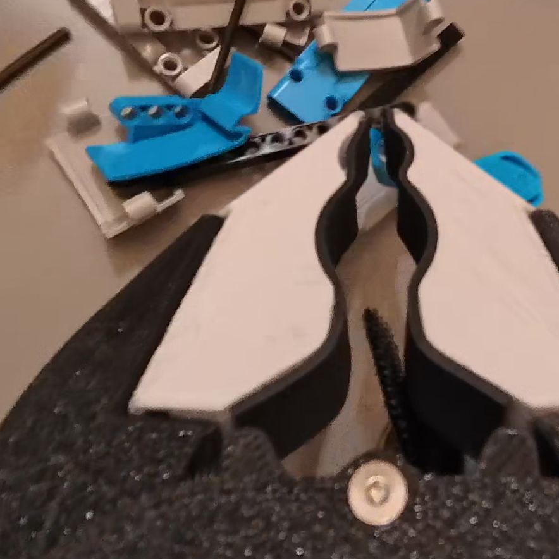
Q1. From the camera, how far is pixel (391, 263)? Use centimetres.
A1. Roughly 18.4 centimetres.

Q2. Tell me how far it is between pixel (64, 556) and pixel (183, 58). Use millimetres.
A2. Roughly 154 millimetres.

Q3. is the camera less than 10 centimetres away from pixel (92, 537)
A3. Yes.

